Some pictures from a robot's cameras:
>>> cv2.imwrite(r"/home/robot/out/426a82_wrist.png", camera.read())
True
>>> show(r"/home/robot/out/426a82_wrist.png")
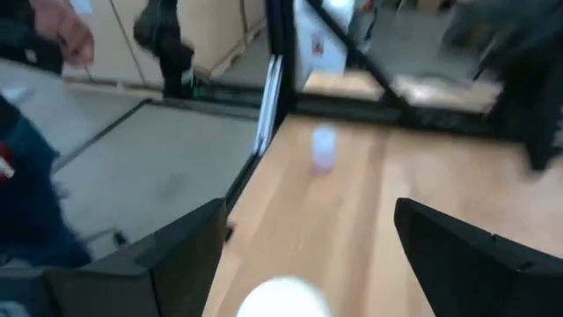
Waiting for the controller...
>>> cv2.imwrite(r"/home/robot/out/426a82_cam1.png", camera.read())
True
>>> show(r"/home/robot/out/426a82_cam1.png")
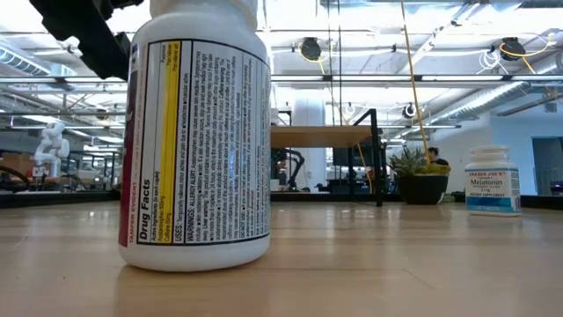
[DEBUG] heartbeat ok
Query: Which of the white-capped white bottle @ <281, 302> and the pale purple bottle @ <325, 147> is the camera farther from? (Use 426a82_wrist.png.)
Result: The pale purple bottle.
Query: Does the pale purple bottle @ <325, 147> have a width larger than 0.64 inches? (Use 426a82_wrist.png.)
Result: Yes.
